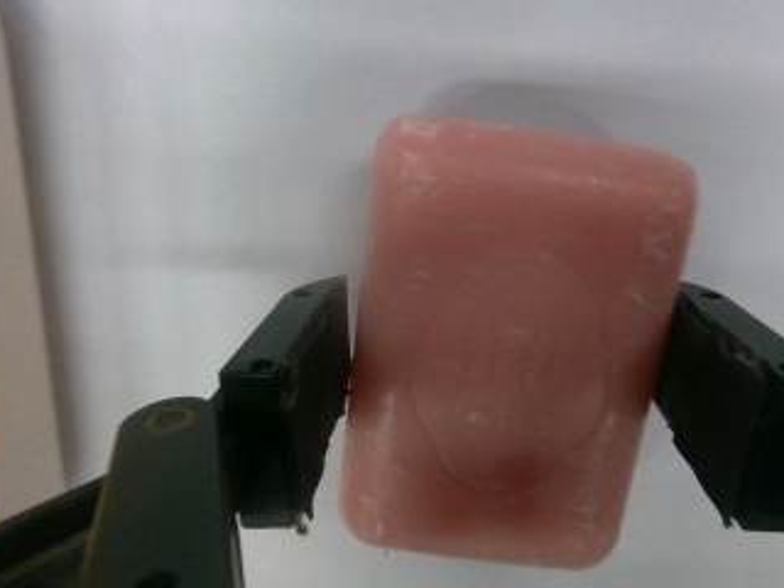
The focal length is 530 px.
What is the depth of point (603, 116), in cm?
10.6
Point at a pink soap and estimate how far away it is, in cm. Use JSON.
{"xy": [530, 221], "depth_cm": 7.4}
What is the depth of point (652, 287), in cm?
7.8
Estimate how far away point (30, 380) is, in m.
0.100
